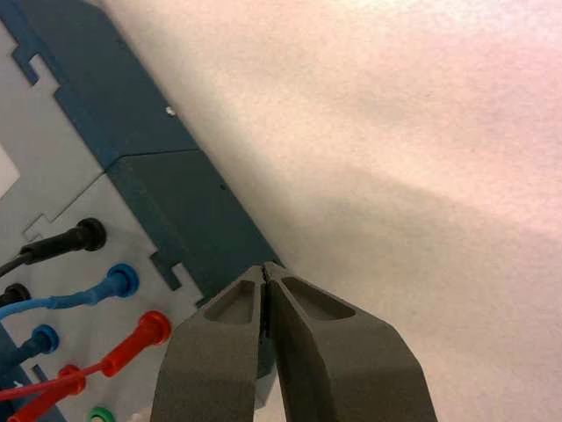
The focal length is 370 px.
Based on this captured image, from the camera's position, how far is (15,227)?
155 millimetres

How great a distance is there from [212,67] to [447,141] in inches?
5.10

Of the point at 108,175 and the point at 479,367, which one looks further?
the point at 479,367

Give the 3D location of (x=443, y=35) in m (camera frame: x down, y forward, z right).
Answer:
(-0.082, 0.182, 0.076)

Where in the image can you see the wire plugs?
(137,332)

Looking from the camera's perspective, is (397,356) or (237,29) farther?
(237,29)

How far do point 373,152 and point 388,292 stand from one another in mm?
76

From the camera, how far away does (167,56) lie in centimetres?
21.3

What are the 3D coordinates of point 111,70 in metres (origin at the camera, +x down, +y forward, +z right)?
(-0.067, 0.169, -0.081)

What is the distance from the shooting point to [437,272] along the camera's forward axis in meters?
0.202

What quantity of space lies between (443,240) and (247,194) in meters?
0.106

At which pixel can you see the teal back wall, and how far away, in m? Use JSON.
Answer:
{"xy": [172, 202], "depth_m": 0.149}

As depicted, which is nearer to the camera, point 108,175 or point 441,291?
point 108,175

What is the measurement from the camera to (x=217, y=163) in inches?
8.57

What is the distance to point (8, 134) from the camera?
148 mm

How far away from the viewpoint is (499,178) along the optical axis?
0.188 metres

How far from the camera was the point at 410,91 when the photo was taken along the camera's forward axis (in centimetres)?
18.9

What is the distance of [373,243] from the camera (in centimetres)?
20.6

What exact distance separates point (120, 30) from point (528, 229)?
0.246 meters
